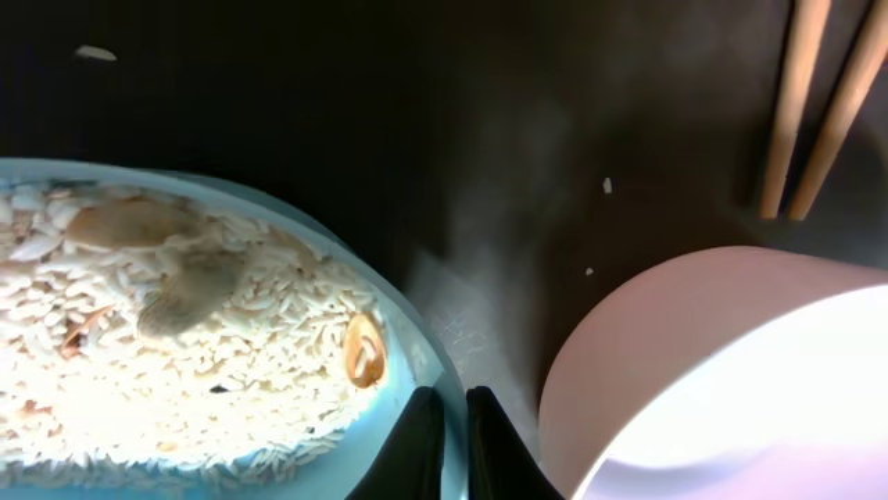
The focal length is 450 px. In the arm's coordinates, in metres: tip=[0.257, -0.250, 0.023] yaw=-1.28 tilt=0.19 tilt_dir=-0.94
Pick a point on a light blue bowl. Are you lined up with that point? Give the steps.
Light blue bowl: at (418, 363)
Where the gripper would land: (424, 332)
Gap right in the picture ≈ -0.003 m
Gap up in the picture ≈ 0.003 m
Picture right, in the arm's axes = (cos(yaw), sin(yaw)) = (cos(-1.28), sin(-1.28)) = (0.287, -0.958)
Picture up, in the arm's axes = (-sin(yaw), cos(yaw)) = (0.958, 0.287)
Move = gap right * picture right + gap up * picture up = -0.003 * (0.287, -0.958) + 0.003 * (0.958, 0.287) = (0.002, 0.004) m
Goal = tip + move = (0.257, -0.250) + (0.002, 0.004) = (0.259, -0.246) m
Distance to move = sqrt(0.002^2 + 0.004^2) = 0.004 m
Lined up (within 0.02 m)? 0.004 < 0.02, so yes
